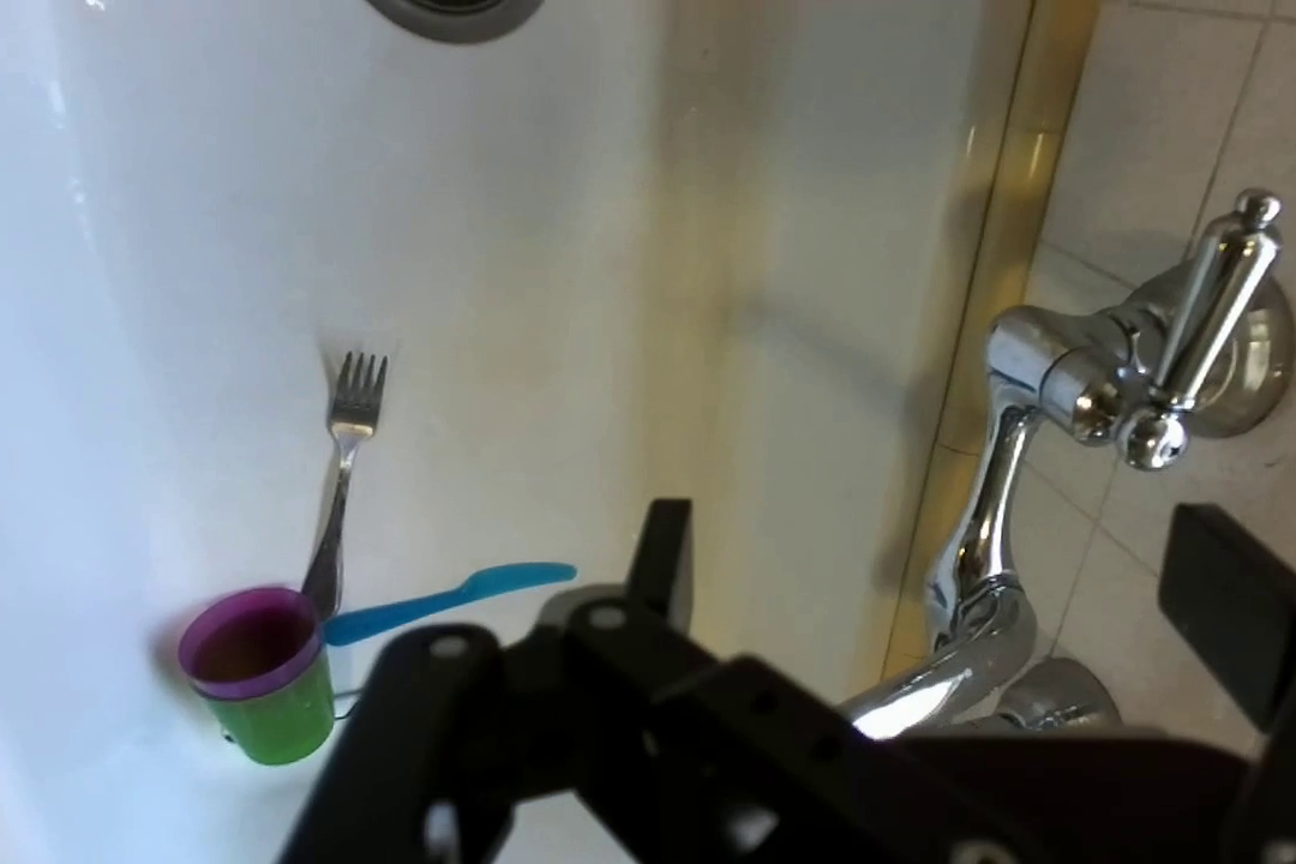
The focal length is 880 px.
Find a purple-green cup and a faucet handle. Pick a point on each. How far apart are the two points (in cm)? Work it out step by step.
Purple-green cup: pixel (252, 643), depth ≈ 56.3 cm
Faucet handle: pixel (1239, 244), depth ≈ 23.6 cm
Gap across the image ≈ 48.9 cm
Depth gap = 56.3 − 23.6 = 32.7 cm
Distance = √(gap across the image² + depth gap²) = √(48.9² + 32.7²) = 58.8 cm
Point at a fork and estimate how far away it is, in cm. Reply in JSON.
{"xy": [358, 388], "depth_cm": 53.8}
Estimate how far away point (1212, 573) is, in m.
0.144
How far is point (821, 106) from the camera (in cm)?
50.7
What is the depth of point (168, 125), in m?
0.440
